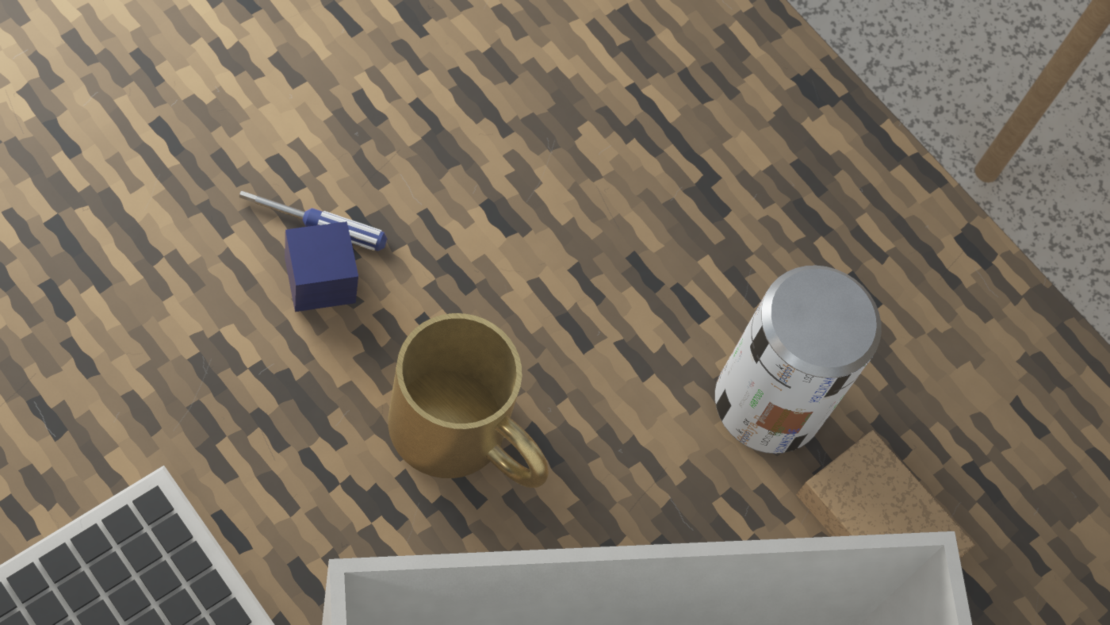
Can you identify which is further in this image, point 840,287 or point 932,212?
point 932,212

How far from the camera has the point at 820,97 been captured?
119.4 centimetres

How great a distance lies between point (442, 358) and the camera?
3.462ft

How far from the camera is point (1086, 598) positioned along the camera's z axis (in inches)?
42.24

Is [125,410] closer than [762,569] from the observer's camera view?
No

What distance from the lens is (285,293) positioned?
1083 mm

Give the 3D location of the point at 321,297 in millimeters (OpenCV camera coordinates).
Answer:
(-135, -8, 1069)

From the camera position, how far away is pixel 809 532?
1066mm

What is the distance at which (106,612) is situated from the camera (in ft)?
3.19

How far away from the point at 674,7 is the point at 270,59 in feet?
0.87

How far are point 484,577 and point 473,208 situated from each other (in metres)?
0.32

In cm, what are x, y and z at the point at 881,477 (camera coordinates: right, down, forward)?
(18.7, 9.5, 106.2)

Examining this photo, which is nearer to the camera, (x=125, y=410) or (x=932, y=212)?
(x=125, y=410)

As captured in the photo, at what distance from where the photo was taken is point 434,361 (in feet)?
3.46

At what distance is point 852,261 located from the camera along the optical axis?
1146 millimetres

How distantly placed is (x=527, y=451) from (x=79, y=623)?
25.2 cm

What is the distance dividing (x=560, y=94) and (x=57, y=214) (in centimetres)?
31.6
